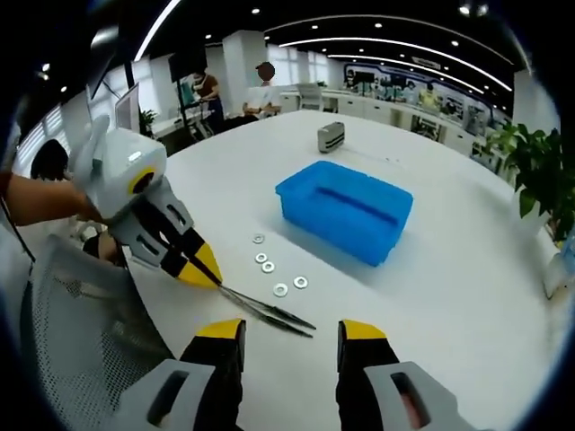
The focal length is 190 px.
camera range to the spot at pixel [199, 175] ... 42 centimeters
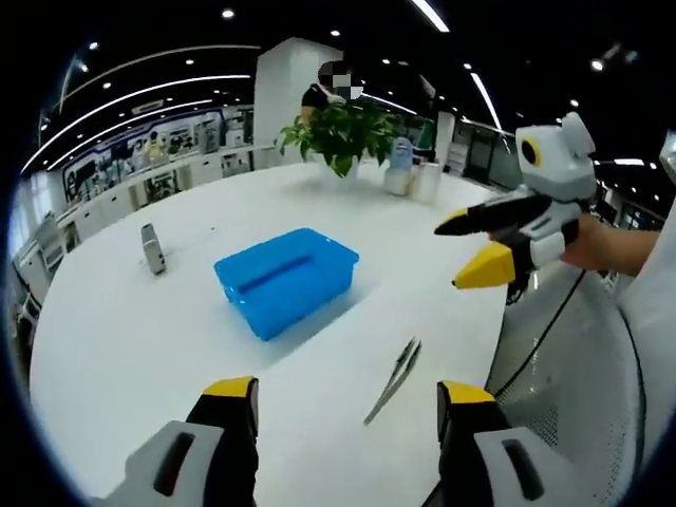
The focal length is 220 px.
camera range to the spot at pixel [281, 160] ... 247 centimeters
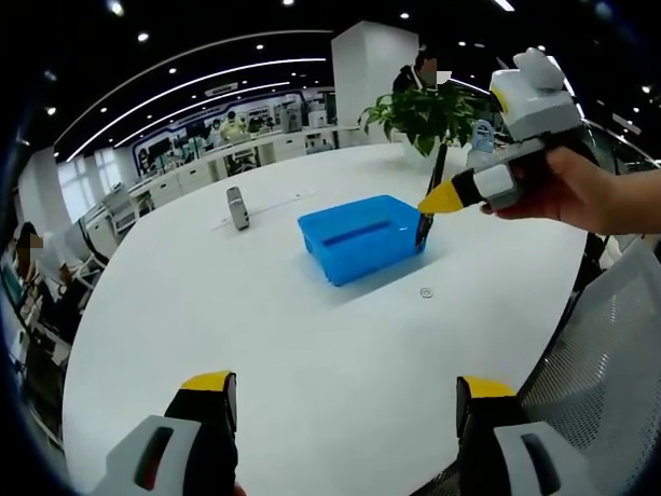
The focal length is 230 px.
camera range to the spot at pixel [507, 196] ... 14 centimeters
